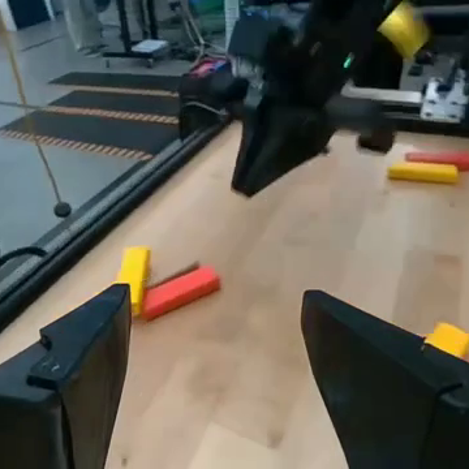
the 3d offset from hand to the yellow block at (448, 338) in hand frame
(Unit: millimeters) Reply in plain English. -> Head 182 millimeters to the right, 118 millimeters down and 168 millimeters forward.
Q: lateral offset of the red block at (197, 284) from the end effector's fingertips. (Unit: millimeters) Reply in plain English. -> 2 millimeters to the left to line up with the red block at (197, 284).
How much more forward travel do the fingers need to be level with the red block at (197, 284)? (Unit: millimeters) Reply in plain English. -> 249 millimeters.
